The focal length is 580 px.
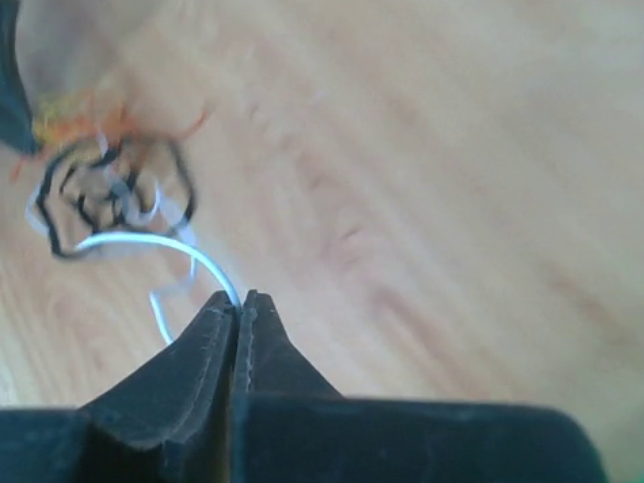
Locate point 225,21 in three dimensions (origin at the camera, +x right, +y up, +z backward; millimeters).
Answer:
(-71, 161, -417)

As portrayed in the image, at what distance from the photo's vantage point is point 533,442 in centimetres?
3.2

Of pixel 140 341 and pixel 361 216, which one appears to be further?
pixel 140 341

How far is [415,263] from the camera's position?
0.348 metres

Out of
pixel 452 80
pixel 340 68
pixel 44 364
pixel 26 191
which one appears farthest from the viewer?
pixel 26 191

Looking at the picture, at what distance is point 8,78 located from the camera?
0.397m

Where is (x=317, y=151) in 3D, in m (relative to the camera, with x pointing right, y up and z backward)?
(-0.004, 0.058, -0.378)

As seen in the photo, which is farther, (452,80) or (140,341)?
(140,341)

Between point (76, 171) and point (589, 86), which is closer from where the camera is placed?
point (589, 86)

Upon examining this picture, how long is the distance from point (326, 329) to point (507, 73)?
0.602ft

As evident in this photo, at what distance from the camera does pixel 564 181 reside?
33.1 centimetres

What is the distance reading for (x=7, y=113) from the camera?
409 millimetres

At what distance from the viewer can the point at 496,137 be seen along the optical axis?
1.133ft

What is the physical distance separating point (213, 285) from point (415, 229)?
13.7 cm

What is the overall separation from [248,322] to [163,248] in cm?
30.4

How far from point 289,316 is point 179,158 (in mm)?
142

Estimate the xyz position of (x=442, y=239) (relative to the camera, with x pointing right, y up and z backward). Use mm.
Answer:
(68, 1, -346)

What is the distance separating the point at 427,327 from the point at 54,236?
285 mm

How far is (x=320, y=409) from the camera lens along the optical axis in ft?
0.107

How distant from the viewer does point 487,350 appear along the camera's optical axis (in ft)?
1.080

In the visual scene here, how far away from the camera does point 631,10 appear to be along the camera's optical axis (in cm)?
33.5

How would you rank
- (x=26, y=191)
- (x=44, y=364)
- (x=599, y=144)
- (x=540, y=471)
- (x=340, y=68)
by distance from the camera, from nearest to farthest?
(x=540, y=471), (x=599, y=144), (x=340, y=68), (x=44, y=364), (x=26, y=191)

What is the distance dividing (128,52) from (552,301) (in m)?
0.348
